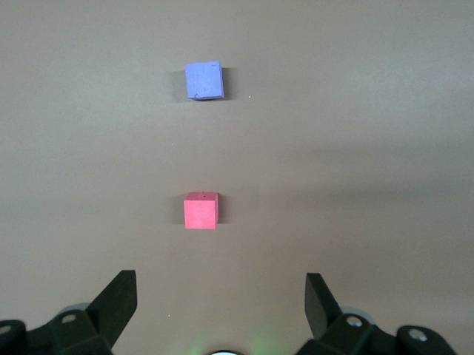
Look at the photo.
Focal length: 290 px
### Is the purple-blue cube located at (204, 84) right of the gripper or left of it? Reply in plain English.
That's left.

### In 3D, how far are the fingertips from the pinkish-red cube located at (201, 205) (centimeters)? Reply in plain English.
About 39.2 cm.

### Forward distance along the approach axis, fingertips to the purple-blue cube located at (204, 84) (centimeters)? Reply in plain English.
Approximately 35.8 cm.

